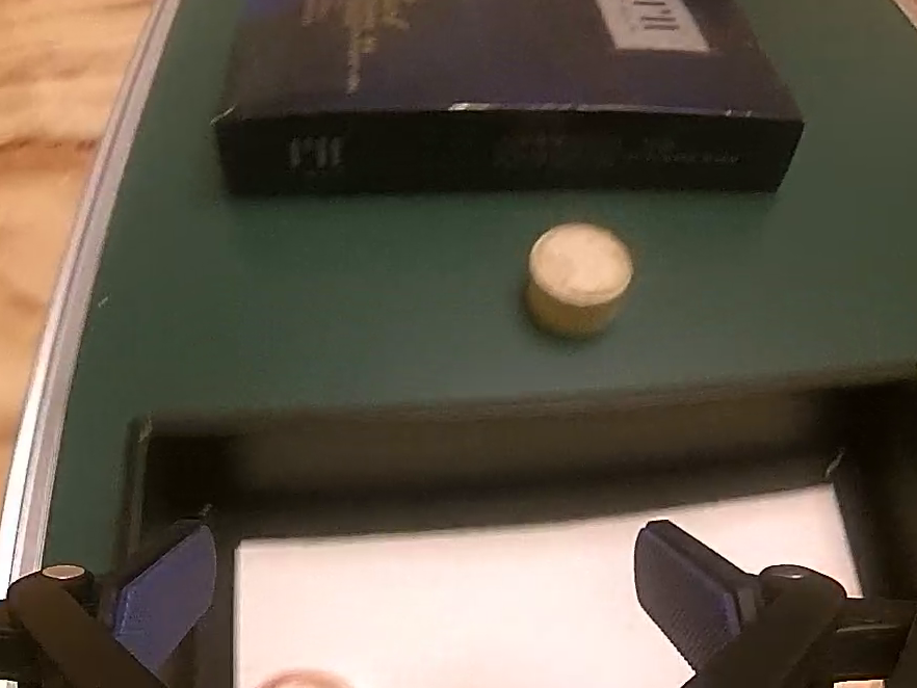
Q1. Give your best guess for how wide the cream round tin @ [580, 280] is. Use a full sentence.
A1. A gripper closing on the cream round tin @ [580, 280] needs an opening of about 0.042 meters.

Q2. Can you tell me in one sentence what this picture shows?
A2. A two-fingered gripper hovers over an open dark box with a white bottom, with a small round cream-coloured object and a dark box-like item with printed lettering on a green surface beyond it.

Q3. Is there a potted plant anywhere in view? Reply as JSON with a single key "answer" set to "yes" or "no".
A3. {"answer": "no"}

Q4. Can you tell how far the cream round tin @ [580, 280] is from the camera? Use a full sentence.
A4. The depth of the cream round tin @ [580, 280] is 0.306 meters.

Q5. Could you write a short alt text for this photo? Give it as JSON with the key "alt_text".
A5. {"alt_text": "View past two gripper fingers of an open dark tray, a small pale cylinder and a dark printed box on a green surface"}

